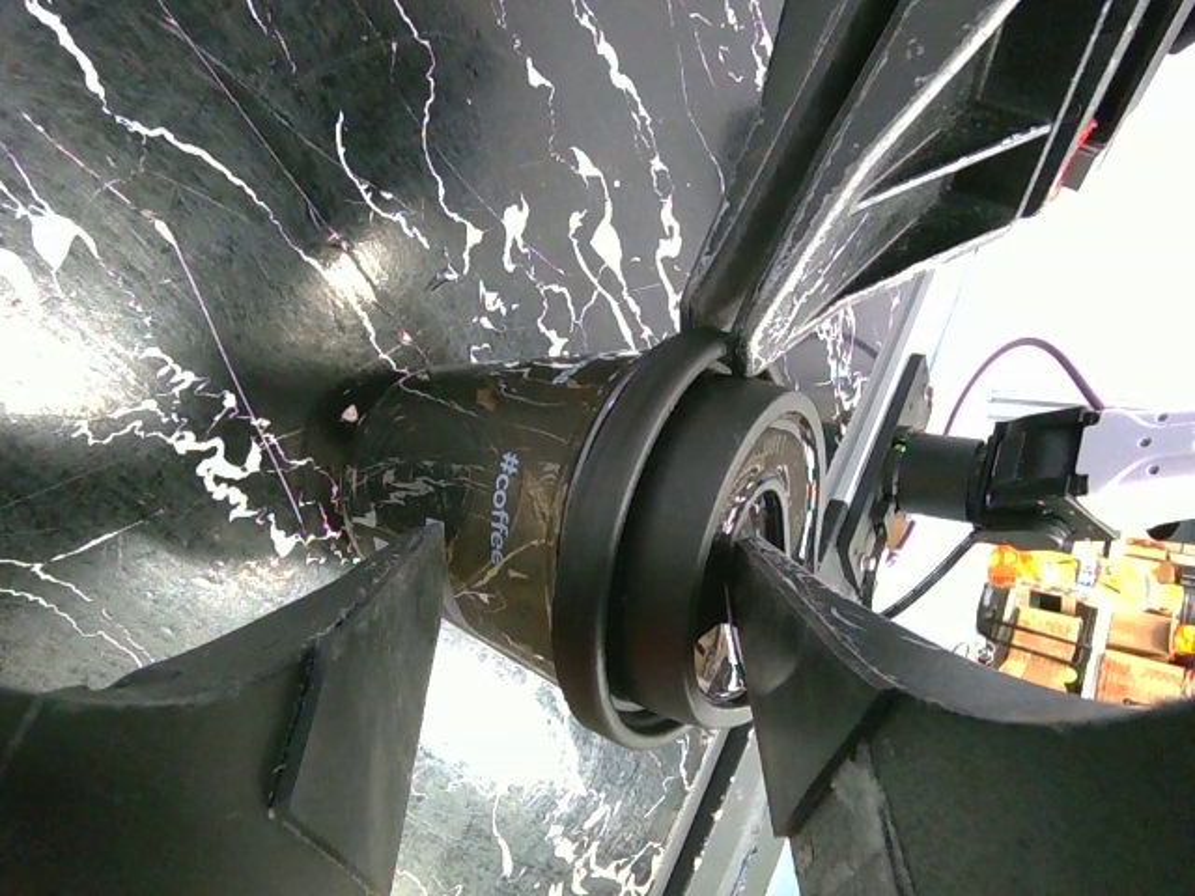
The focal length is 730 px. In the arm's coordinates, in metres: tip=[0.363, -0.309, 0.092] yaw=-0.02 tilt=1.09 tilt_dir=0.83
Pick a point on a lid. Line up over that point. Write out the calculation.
Lid: pixel (682, 542)
Where the gripper would land: (590, 549)
Offset right in the image: about -0.010 m (as if seen from straight overhead; perspective puts the point's pixel right of the landing spot)
Offset up in the image: about 0.008 m
Image right, in the arm's axes = (cos(yaw), sin(yaw)) = (cos(-0.02), sin(-0.02)) = (1.000, -0.020)
Image up, in the arm's axes = (-sin(yaw), cos(yaw)) = (0.020, 1.000)
Move = offset right * image right + offset up * image up = -0.010 * (1.000, -0.020) + 0.008 * (0.020, 1.000) = (-0.010, 0.008) m
Goal = tip + move = (0.363, -0.309) + (-0.010, 0.008) = (0.353, -0.301) m
Distance to move = sqrt((-0.010)^2 + 0.008^2) = 0.013 m
Lined up before the move (within 0.02 m)? 0.013 < 0.02, so yes
